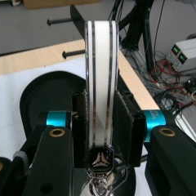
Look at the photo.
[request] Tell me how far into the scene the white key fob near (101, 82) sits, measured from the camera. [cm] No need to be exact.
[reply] 9 cm
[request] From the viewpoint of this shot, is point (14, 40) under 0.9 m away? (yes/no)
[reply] No
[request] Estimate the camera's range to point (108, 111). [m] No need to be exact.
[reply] 0.10 m
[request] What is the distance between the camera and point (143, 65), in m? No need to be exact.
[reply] 1.34 m
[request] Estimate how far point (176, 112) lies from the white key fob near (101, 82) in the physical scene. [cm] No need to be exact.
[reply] 116 cm
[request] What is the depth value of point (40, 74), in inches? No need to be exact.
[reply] 16 in
